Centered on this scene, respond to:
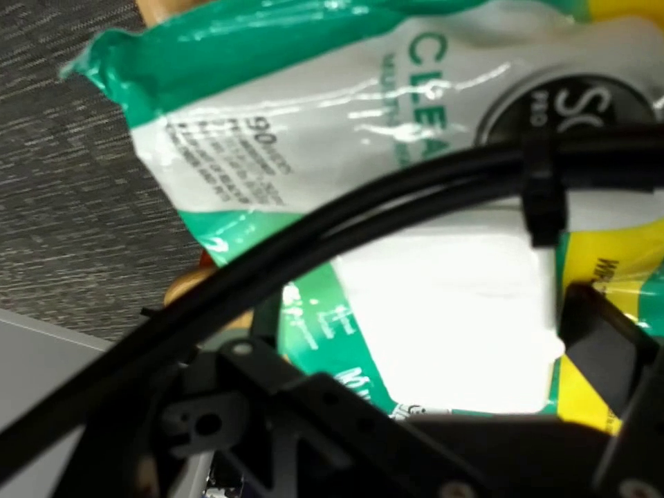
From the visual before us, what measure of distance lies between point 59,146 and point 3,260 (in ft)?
2.66

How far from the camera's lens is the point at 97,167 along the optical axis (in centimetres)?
152.6

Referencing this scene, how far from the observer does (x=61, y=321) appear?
2321mm

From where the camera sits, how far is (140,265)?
74.92 inches

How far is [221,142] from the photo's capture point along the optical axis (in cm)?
12.7

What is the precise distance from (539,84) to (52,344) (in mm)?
2341

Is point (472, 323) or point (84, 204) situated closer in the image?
point (472, 323)

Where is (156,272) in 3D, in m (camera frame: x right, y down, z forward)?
(-0.663, 0.090, 1.921)

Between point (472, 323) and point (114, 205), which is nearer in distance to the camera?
point (472, 323)

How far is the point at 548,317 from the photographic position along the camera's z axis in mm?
155

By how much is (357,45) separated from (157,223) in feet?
5.54

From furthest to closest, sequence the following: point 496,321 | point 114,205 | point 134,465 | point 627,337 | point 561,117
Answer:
point 114,205 → point 496,321 → point 627,337 → point 561,117 → point 134,465

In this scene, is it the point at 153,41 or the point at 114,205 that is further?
the point at 114,205

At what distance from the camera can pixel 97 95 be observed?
1.31 m

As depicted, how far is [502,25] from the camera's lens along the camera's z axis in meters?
0.11

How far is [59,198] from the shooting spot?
65.86 inches

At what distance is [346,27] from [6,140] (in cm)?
171.1

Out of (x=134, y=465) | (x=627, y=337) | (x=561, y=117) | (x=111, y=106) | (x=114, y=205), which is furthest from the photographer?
(x=114, y=205)

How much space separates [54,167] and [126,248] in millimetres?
386

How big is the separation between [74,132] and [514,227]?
60.80 inches

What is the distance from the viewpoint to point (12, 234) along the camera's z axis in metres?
1.87

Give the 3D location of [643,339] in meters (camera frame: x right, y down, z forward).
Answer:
(0.078, 0.023, 0.127)

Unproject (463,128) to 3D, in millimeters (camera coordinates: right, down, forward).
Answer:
(30, -27, 114)
